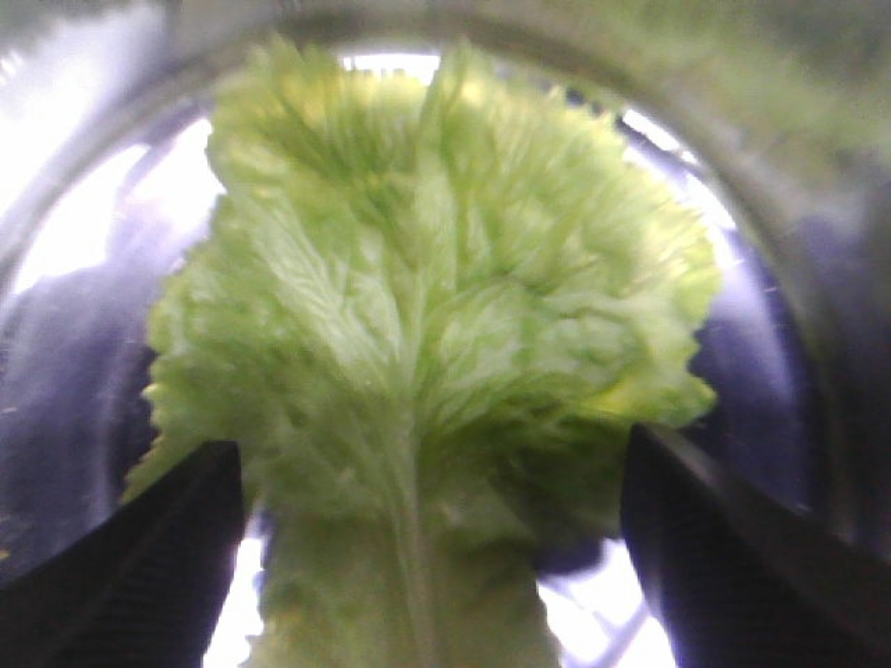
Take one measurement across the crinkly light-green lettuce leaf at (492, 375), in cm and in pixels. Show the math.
True span ~ 10.5 cm
Opposite edges: (149, 328), (710, 405)
Apparent span = sqrt((710 - 149)**2 + (405 - 328)**2) = 566 px
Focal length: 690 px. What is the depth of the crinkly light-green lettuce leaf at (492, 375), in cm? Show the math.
Depth = focal length * true span / apparent span = 690 * 10.5 / 566 = 12.8 cm
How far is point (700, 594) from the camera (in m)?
0.09
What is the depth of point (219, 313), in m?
0.12
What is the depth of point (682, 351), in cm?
12.6
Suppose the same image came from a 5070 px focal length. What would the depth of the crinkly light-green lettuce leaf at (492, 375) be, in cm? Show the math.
Depth = focal length * true span / apparent span = 5070 * 10.5 / 566 = 94.1 cm
